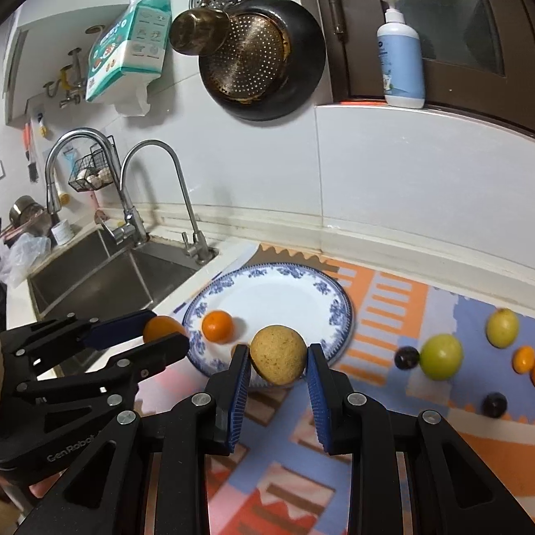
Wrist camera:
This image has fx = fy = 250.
Operator: Which way should the wrist camera pan, right or left, to push the steel sink at column 110, row 280 out of the image soonest?
Options: right | left
Robot: right
Operator: Assuming the lens faces south, is the tan round fruit at column 279, row 359 east or west of the green fruit at column 441, row 356?
Options: east | west
Robot: east
Operator: If the camera focused exactly on the tan round fruit at column 279, row 359, would the green fruit at column 441, row 356 be blurred because it lies behind the focus or in front of the focus?
Options: in front of the focus | behind the focus
Robot: behind the focus
Operator: Suppose the image is cut down the middle and the two halves trade places. Would the green fruit at column 441, row 356 then sit in the left-hand half?
Options: no | yes
Robot: yes
Operator: If this photo were converted to a disparity image with closer points shown lighter, which would be lighter, the tan round fruit at column 279, row 359 or the green fruit at column 441, row 356?
Options: the green fruit | the tan round fruit
Robot: the tan round fruit
